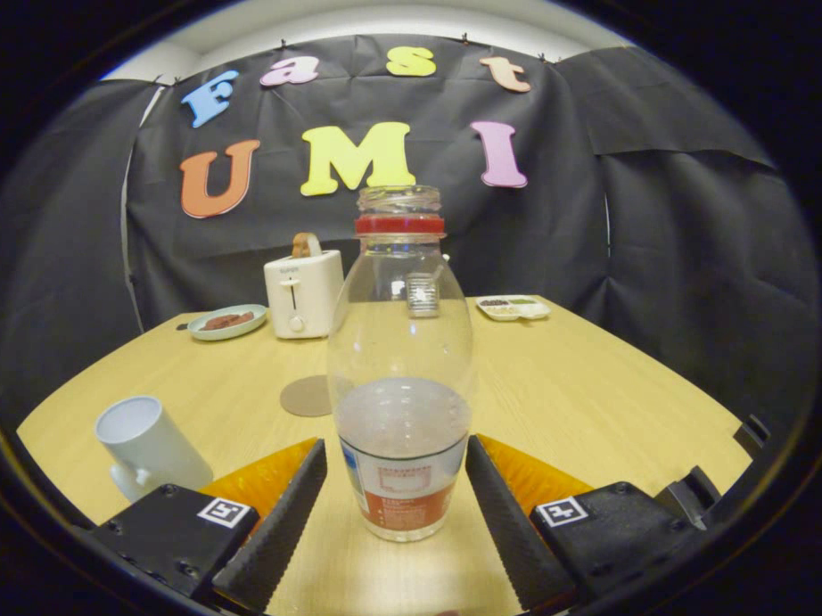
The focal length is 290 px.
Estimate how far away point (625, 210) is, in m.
0.668
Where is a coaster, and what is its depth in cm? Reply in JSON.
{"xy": [305, 402], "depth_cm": 32.1}
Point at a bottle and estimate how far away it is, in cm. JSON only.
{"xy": [400, 340], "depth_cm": 10.2}
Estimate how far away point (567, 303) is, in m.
0.867
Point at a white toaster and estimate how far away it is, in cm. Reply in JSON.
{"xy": [301, 279], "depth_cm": 48.4}
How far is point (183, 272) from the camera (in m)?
0.832
